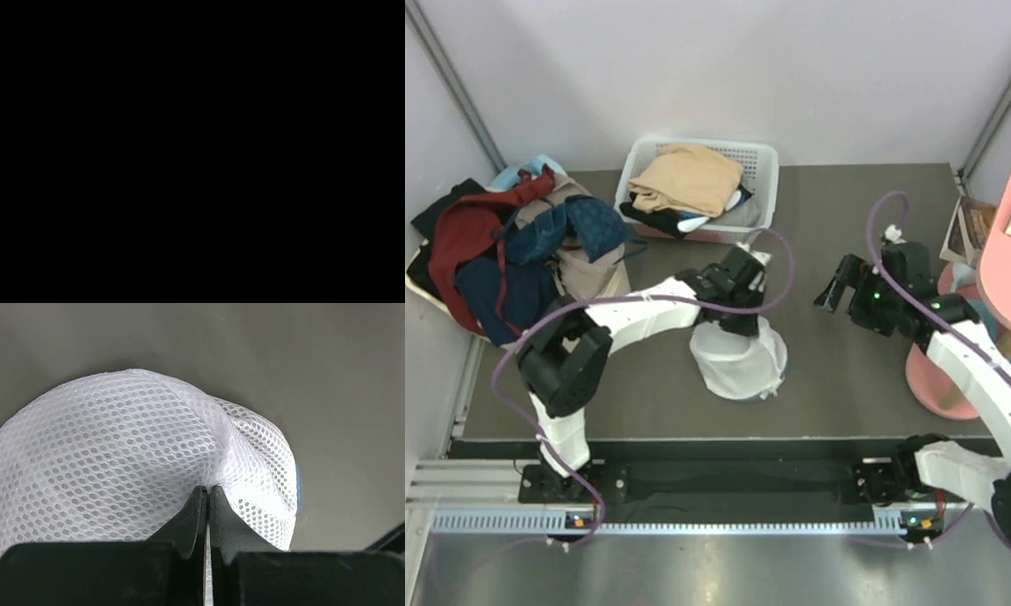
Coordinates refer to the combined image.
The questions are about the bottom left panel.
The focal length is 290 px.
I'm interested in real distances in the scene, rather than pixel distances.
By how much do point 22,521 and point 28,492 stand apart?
1.4 centimetres

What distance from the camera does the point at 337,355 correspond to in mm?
193

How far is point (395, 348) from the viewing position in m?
0.204

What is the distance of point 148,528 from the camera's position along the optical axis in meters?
0.147

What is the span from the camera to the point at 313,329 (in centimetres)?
18.2

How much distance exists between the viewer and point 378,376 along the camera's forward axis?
0.209 m

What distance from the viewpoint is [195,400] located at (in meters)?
0.150

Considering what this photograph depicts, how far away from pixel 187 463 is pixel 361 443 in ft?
0.520

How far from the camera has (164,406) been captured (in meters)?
0.148

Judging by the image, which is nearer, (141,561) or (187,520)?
(141,561)

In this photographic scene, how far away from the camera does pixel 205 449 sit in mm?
148

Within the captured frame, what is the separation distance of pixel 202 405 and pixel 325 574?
4.97 inches

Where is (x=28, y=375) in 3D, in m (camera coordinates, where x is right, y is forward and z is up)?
(-0.091, 0.149, 0.041)

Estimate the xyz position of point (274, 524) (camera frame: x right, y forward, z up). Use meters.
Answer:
(0.046, 0.182, -0.045)

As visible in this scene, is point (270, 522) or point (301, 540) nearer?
point (270, 522)

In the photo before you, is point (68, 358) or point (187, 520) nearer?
point (187, 520)

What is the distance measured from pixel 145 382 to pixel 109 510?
0.223 feet
